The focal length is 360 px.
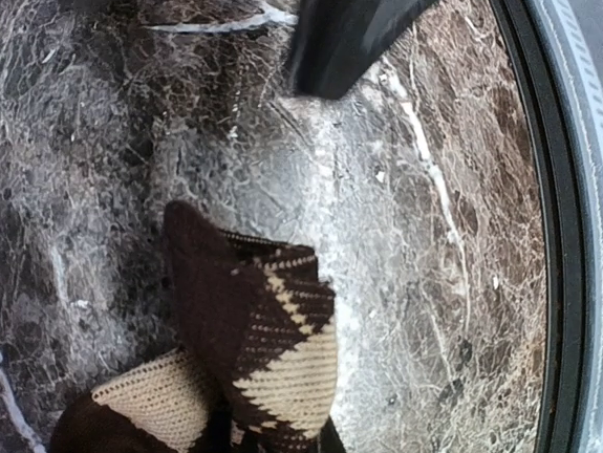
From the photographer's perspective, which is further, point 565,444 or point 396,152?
point 565,444

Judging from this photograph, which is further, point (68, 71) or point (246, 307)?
point (68, 71)

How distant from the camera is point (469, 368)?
130 millimetres

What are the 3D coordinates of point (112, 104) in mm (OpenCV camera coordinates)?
(-59, -39, 99)

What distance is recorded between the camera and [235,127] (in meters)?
0.111

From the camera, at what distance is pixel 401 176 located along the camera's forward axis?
12.9 cm

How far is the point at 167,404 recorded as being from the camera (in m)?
0.081

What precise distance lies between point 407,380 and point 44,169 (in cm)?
14.3

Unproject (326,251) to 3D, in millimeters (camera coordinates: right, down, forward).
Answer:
(8, 8, 116)

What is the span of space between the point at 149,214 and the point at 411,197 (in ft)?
0.297

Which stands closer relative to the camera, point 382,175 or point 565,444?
point 382,175

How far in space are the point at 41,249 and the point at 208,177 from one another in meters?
0.057

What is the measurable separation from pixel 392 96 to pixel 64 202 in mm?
122

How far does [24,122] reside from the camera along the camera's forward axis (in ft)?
0.291

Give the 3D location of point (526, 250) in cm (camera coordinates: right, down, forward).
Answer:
(10.7, 1.1, 14.8)

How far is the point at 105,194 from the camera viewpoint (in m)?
0.096

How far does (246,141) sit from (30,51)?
0.284 feet

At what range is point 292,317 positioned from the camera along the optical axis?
0.225ft

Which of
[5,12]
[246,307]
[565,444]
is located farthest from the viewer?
[565,444]

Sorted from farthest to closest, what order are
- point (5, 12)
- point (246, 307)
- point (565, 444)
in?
point (565, 444)
point (5, 12)
point (246, 307)

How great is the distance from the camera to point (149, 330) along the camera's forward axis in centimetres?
9.6

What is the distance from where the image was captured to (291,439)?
0.068 metres

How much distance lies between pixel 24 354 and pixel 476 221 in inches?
6.77
